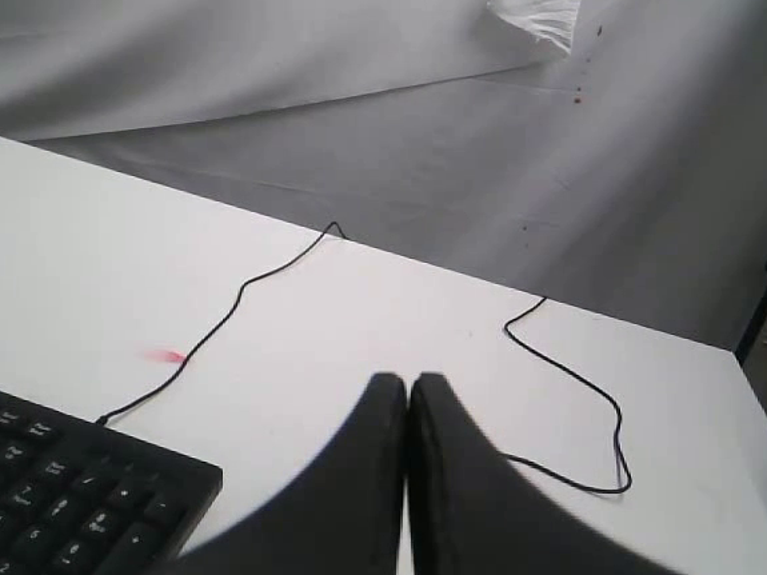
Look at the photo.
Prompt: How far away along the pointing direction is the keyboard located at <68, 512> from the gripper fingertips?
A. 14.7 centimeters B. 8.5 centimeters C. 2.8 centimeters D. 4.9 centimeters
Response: A

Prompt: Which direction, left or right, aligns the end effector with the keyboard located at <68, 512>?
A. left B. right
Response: A

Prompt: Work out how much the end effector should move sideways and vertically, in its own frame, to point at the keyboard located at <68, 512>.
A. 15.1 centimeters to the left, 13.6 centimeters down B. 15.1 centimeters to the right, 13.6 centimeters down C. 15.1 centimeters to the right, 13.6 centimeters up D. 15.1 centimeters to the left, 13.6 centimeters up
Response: A

